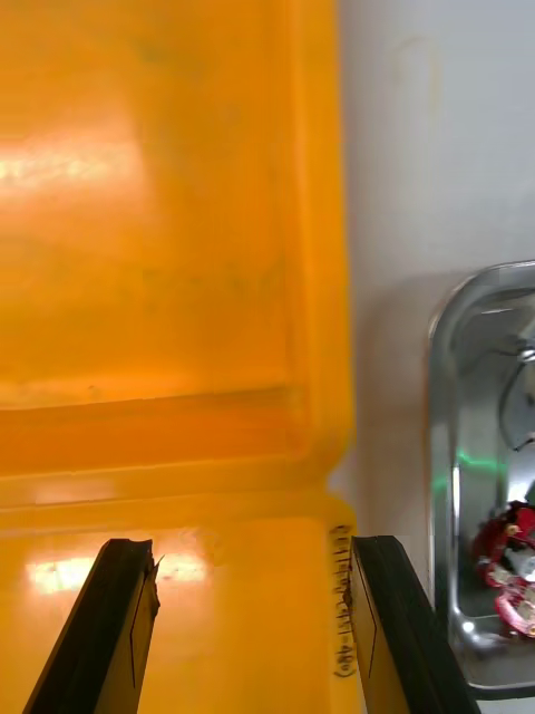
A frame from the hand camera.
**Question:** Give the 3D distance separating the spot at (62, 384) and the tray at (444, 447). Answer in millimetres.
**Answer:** 208 mm.

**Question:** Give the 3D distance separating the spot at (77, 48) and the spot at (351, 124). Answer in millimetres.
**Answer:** 131 mm.

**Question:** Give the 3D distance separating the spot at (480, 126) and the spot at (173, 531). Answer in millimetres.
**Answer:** 274 mm.

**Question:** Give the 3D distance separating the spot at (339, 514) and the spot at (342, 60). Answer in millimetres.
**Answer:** 205 mm.

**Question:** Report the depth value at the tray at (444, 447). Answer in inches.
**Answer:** 9.1 in.

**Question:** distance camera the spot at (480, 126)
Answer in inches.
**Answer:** 8.3 in.

